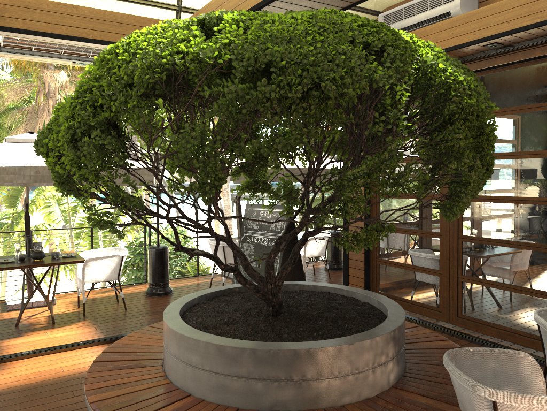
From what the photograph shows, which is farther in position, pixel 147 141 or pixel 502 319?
pixel 502 319

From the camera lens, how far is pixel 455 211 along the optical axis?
97.7 inches

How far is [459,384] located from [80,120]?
2.18m

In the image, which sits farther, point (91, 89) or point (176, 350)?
point (176, 350)

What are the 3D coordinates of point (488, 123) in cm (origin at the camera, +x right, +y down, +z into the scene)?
(107, -36, 236)

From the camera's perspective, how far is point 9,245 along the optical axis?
10.4 meters

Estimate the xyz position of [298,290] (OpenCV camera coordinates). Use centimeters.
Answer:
(21, 77, 389)

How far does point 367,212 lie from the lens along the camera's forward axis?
2.04 meters

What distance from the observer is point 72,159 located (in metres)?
2.20

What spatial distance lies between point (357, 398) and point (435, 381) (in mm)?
563

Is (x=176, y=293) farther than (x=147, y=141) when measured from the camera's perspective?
Yes

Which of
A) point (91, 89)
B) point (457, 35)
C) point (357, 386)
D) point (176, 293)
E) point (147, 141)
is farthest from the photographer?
point (176, 293)

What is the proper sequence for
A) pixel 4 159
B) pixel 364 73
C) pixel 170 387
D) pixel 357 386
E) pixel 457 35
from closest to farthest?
pixel 364 73
pixel 357 386
pixel 170 387
pixel 457 35
pixel 4 159

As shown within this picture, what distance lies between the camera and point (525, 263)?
4704 mm

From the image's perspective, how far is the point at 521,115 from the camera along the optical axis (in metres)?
4.70

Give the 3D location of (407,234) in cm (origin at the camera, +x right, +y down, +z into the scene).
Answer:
(170, 48, 598)

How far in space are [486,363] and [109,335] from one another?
4.02 meters

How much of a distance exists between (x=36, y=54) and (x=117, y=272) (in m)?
2.86

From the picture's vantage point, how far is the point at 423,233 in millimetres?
5779

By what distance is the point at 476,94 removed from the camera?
220 centimetres

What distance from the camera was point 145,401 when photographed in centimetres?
257

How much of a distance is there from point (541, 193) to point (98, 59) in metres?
4.16

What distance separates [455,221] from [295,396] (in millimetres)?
3568
